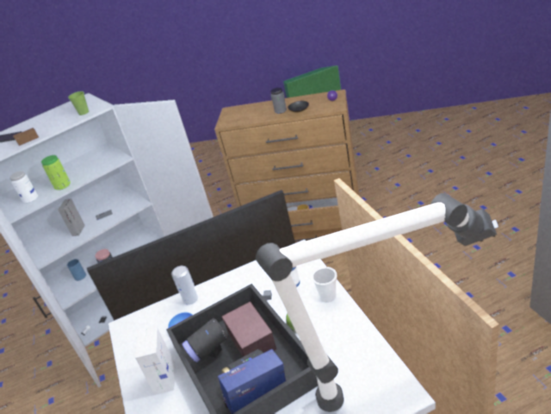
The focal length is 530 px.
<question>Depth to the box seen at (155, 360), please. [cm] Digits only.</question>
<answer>143</answer>
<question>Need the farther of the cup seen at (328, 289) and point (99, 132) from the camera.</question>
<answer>point (99, 132)</answer>
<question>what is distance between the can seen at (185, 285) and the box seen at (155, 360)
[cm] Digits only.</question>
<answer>34</answer>
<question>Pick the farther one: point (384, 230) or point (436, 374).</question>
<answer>point (436, 374)</answer>
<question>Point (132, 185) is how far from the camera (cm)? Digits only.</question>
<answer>288</answer>
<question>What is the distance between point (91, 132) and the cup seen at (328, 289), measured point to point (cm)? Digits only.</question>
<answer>172</answer>
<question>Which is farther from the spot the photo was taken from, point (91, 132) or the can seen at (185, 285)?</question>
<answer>point (91, 132)</answer>
